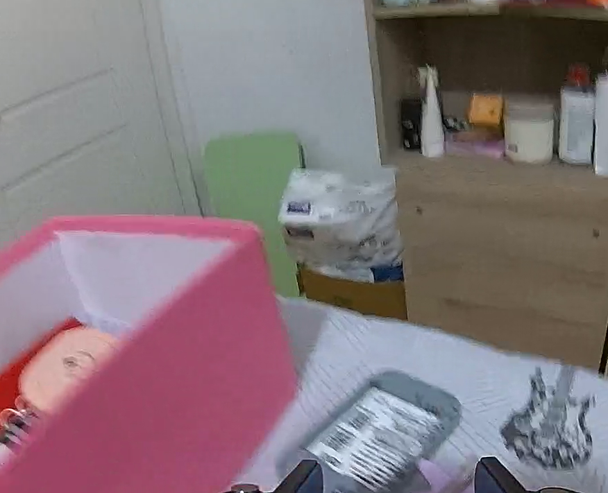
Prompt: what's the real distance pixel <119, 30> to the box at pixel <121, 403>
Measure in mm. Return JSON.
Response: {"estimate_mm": 1505}

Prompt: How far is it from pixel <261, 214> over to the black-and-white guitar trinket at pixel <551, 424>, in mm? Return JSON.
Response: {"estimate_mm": 1407}

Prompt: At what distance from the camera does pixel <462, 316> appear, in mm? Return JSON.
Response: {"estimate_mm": 1058}

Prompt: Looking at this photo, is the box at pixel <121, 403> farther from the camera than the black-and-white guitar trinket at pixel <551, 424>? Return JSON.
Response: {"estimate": false}

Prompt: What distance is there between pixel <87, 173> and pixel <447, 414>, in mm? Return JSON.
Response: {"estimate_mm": 1366}

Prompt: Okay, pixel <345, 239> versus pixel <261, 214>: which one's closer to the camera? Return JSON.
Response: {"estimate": "pixel <345, 239>"}

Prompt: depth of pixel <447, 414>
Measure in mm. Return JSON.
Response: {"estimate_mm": 243}

